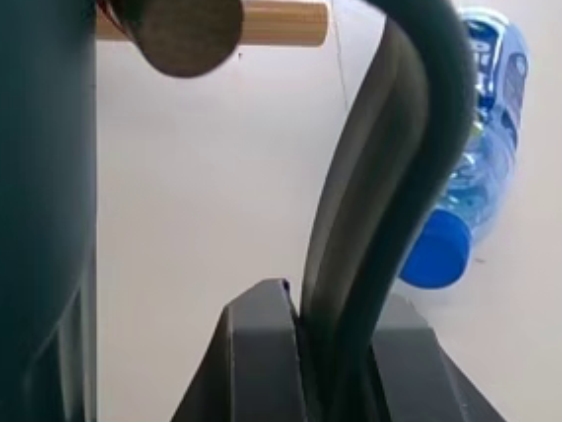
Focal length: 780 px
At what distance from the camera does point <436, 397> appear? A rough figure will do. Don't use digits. sixty-seven millimetres
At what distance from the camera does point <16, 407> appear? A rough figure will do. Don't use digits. sixty-eight millimetres
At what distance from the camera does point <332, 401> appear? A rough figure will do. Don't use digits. seventy-one millimetres
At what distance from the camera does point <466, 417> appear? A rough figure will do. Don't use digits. sixty-six millimetres
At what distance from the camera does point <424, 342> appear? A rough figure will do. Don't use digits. seventy-four millimetres
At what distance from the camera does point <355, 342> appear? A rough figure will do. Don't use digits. sixty-nine millimetres
